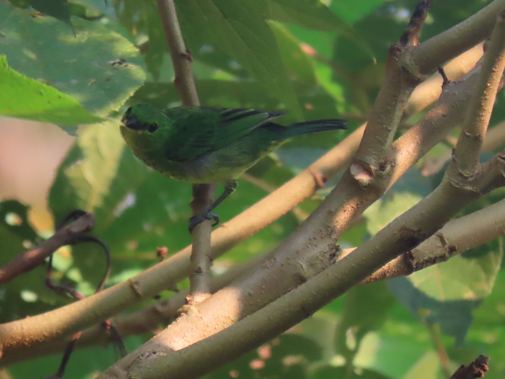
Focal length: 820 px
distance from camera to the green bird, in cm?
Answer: 48.5
